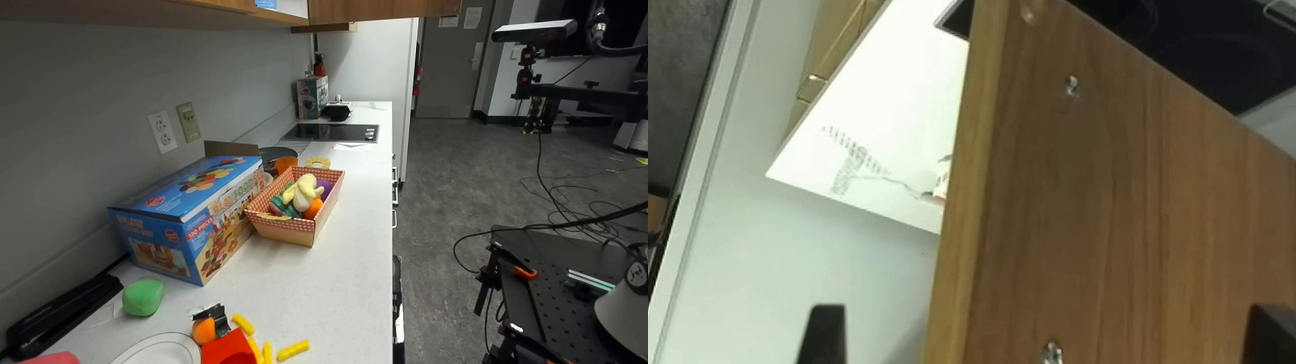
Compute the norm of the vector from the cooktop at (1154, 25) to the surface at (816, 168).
roughly 82.6 centimeters

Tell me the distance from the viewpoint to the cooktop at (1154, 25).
roughly 106.3 centimeters

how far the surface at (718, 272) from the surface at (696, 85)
roughly 182.2 centimeters

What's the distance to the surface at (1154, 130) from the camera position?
roughly 30.9 centimeters

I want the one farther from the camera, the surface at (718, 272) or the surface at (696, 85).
the surface at (696, 85)

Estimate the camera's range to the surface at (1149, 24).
roughly 106.0 centimeters

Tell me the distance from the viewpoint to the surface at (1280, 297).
roughly 33.5 centimeters

